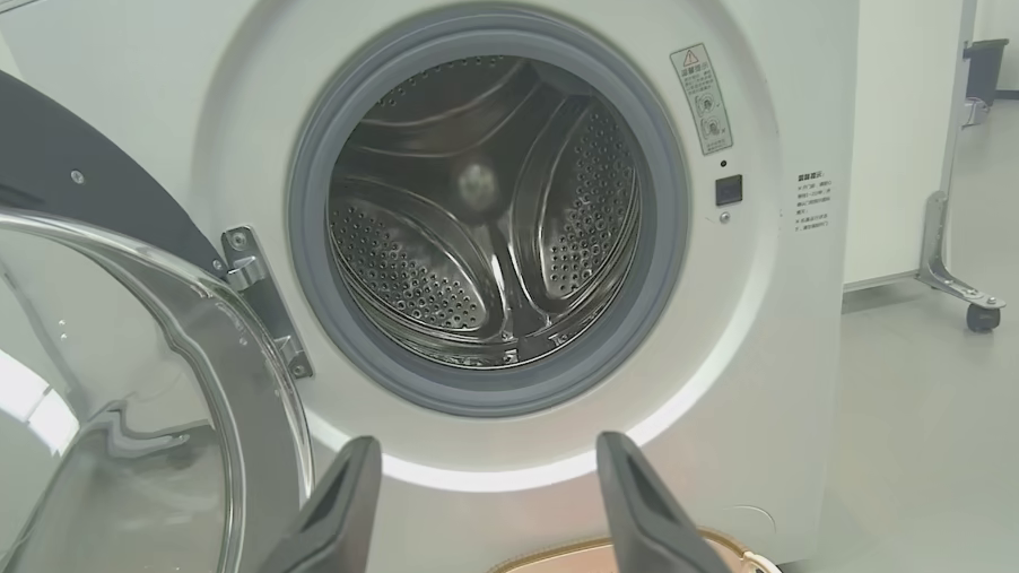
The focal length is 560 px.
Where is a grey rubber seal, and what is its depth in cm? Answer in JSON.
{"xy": [456, 33], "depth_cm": 36.3}
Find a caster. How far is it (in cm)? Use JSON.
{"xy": [983, 319], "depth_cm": 92.4}
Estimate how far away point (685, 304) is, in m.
0.457
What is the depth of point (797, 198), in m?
0.404
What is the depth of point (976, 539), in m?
0.583
